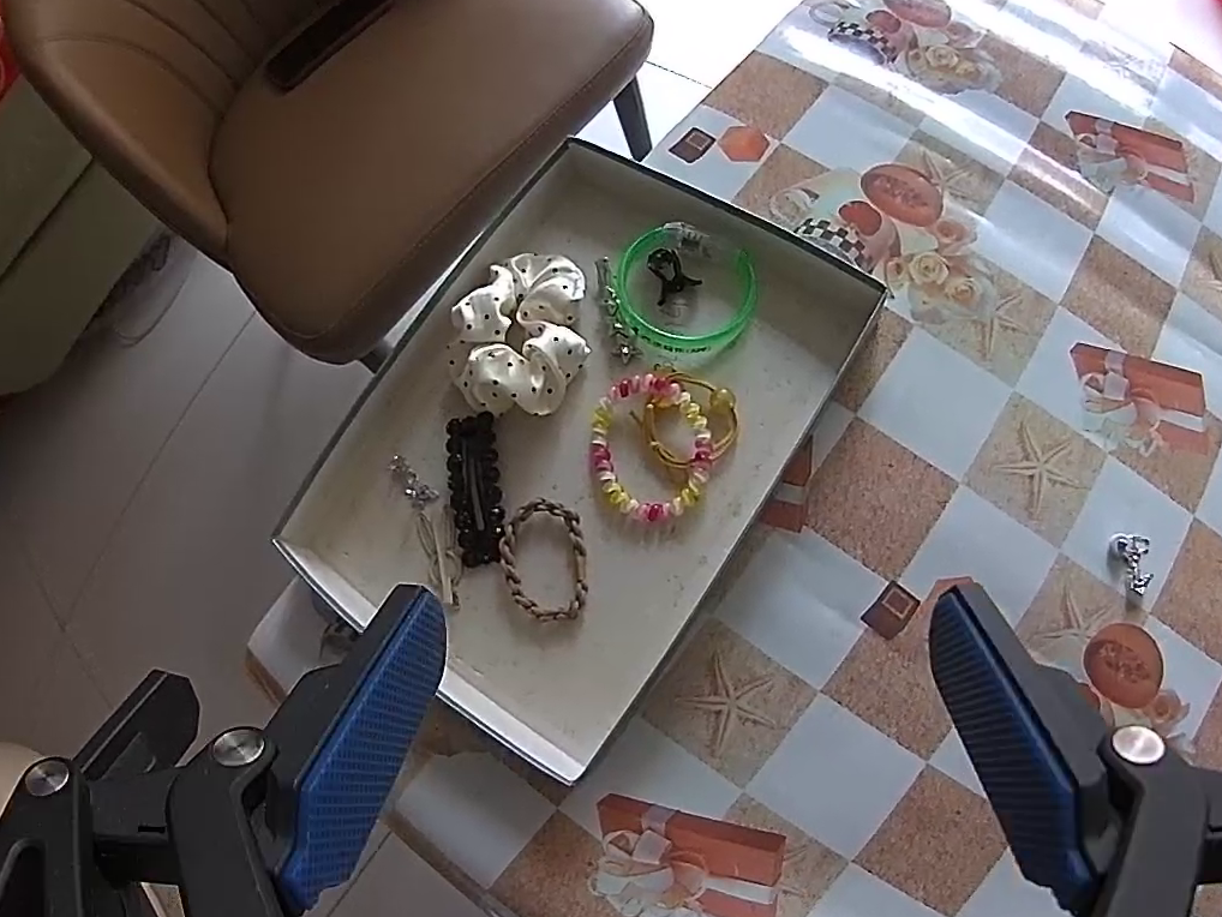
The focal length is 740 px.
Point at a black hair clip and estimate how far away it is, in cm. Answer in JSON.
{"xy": [474, 473], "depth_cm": 37.8}
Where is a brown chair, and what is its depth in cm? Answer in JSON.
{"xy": [322, 65], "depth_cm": 70.2}
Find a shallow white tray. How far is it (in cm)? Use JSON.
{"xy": [766, 473], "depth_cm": 37.7}
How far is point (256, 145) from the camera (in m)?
0.677
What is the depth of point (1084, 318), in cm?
39.0
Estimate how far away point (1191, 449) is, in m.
0.356
